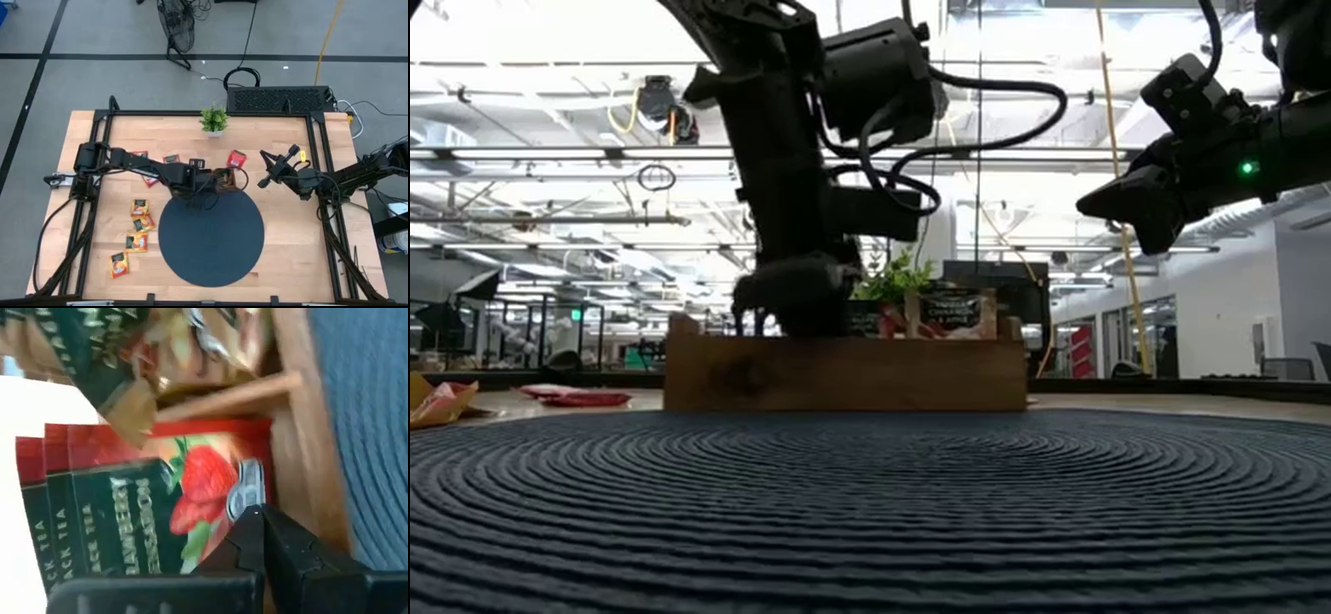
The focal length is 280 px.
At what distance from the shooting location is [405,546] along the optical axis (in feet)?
0.319

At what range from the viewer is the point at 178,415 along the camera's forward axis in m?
0.102

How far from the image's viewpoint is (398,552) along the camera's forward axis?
3.86 inches

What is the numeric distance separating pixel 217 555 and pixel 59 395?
0.160 meters

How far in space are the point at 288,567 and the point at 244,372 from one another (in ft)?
0.215

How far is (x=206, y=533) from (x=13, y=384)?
7.02 inches

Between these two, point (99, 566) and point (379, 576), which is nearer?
point (379, 576)

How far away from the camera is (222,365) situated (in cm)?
9.6

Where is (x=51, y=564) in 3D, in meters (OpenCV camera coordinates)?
(-0.056, 0.038, 0.107)

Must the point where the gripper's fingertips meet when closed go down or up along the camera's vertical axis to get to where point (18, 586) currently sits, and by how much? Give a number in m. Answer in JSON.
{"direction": "down", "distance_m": 0.072}

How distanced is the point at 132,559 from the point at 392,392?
116 mm

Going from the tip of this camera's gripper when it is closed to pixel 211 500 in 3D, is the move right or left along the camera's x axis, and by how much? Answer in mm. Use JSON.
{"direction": "left", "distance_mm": 19}

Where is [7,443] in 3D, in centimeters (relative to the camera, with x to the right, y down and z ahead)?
(-13.7, -1.2, 20.7)

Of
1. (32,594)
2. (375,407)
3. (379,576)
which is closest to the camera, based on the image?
(379,576)

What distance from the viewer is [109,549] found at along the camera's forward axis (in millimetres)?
104

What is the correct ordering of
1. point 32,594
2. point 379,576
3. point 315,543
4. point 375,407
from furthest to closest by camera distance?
point 32,594, point 375,407, point 315,543, point 379,576

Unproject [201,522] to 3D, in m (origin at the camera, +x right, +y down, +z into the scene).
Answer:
(-0.001, 0.023, 0.103)

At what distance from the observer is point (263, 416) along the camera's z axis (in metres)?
0.108

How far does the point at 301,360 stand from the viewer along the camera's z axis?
0.089m

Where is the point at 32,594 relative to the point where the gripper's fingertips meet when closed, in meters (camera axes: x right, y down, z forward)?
(-0.143, 0.075, 0.099)

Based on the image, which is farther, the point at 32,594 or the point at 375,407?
the point at 32,594

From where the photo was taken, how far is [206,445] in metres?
0.103

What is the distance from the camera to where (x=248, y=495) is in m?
0.104

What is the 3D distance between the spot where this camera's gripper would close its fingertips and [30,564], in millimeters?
181

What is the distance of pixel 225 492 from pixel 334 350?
0.231ft

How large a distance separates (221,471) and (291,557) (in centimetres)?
4.6
